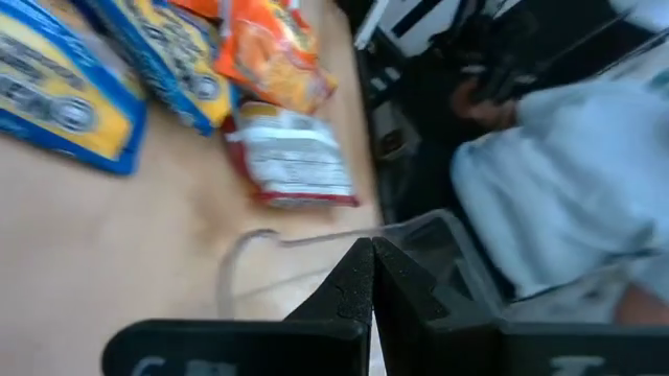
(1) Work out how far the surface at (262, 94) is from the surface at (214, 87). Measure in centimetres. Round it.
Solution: 5 cm
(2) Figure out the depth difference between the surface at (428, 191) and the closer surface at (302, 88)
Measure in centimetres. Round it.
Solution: 13 cm
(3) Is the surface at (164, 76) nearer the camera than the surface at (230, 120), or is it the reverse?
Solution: The surface at (164, 76)
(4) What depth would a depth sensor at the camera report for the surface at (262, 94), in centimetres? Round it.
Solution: 31 cm
